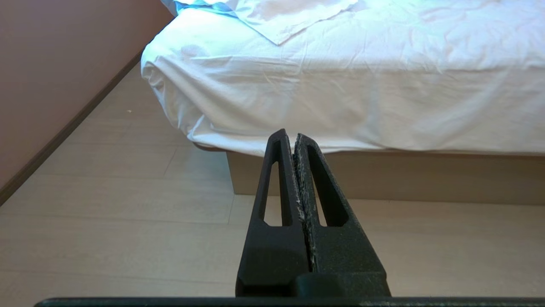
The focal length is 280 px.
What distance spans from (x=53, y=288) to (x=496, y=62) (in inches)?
50.84

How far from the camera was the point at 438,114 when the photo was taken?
2.142 ft

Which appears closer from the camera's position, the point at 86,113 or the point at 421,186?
the point at 421,186

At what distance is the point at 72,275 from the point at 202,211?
1.372ft

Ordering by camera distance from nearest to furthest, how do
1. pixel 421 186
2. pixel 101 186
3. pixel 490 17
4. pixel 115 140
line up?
pixel 490 17
pixel 421 186
pixel 101 186
pixel 115 140

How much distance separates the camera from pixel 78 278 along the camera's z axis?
826mm

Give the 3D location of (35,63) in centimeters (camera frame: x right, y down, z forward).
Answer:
(-99.4, -38.6, 114.9)

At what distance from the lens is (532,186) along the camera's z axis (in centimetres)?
89.3

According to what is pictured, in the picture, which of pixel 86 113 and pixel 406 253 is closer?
pixel 406 253

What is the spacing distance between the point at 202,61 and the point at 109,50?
4.184ft

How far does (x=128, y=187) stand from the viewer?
1069 millimetres

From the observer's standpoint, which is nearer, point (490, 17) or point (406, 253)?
point (490, 17)

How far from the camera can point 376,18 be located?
2.381 feet

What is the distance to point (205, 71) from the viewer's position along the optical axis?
2.189ft

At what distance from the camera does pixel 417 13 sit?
0.732m

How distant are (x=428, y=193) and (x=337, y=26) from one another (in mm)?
652

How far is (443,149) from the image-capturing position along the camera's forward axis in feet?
2.285

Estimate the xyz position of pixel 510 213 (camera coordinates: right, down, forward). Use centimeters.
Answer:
(81.6, 19.8, 93.7)

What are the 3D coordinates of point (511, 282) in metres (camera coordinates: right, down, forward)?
(0.690, 0.365, 0.791)

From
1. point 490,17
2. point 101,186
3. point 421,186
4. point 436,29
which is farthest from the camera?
point 101,186

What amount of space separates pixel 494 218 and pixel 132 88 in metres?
1.821

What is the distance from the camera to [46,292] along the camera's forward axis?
799mm

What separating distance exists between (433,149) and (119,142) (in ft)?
4.103
